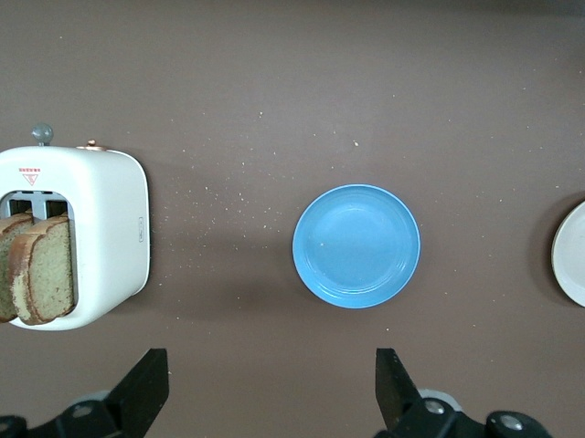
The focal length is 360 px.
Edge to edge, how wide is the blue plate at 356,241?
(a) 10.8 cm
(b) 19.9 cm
(b)
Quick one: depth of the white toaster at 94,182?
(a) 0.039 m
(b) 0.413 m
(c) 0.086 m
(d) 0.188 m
(b)
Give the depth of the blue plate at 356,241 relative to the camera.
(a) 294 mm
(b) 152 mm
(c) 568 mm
(c)
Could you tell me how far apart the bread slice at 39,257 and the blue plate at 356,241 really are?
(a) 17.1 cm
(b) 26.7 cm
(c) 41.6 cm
(c)
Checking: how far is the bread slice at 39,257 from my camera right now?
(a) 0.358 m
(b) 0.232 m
(a)
